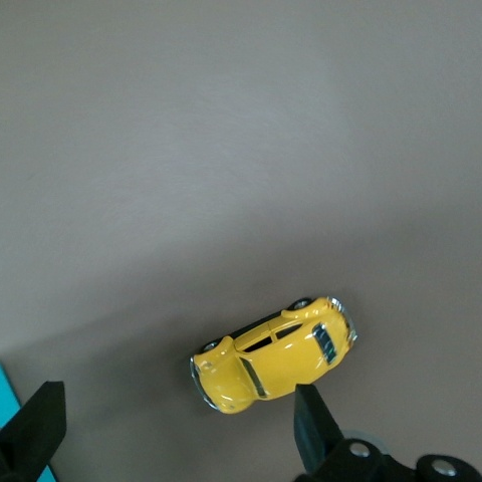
Left or right: where is the small rounded beetle toy car located at (274, 352) relative to the jaws? -> right
Question for the scene: gripper goes 30 millimetres ahead in its facing direction — is the small rounded beetle toy car located at (274, 352) still beyond it? -> yes
